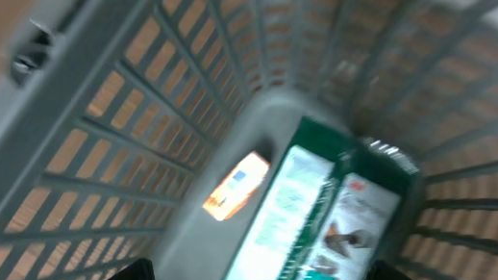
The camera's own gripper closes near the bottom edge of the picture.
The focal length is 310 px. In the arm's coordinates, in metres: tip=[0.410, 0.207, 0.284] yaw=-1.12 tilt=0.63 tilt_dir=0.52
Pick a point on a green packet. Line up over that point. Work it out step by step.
Green packet: at (339, 185)
Going straight down, the gripper lands at: (267, 235)
Gap right in the picture ≈ 0.078 m
Gap up in the picture ≈ 0.054 m
Picture right, in the arm's axes = (cos(yaw), sin(yaw)) = (cos(-1.12), sin(-1.12)) = (0.436, -0.900)
Picture up, in the arm's axes = (-sin(yaw), cos(yaw)) = (0.900, 0.436)
Move = gap right × picture right + gap up × picture up = 0.078 × (0.436, -0.900) + 0.054 × (0.900, 0.436) = (0.083, -0.047) m
New position = tip + move = (0.410, 0.207) + (0.083, -0.047) = (0.493, 0.160) m
Distance to move = √(0.083² + (-0.047)²) = 0.095 m
Lined up to begin with (within 0.02 m)? 0.095 ≥ 0.02, so no
